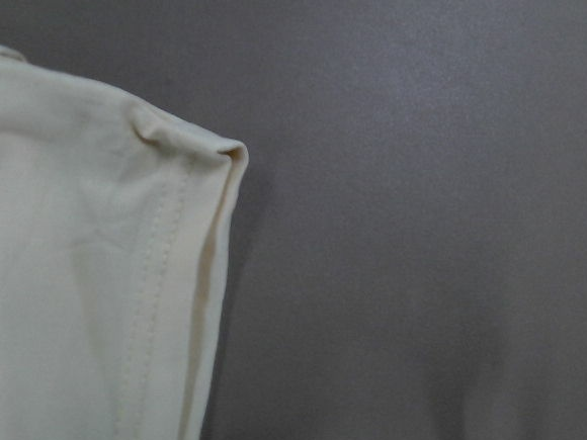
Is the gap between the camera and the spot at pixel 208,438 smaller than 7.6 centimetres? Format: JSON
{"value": false}
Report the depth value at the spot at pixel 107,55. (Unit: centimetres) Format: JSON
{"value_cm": 17.8}
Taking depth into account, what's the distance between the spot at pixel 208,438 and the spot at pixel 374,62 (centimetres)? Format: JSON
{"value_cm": 15.5}
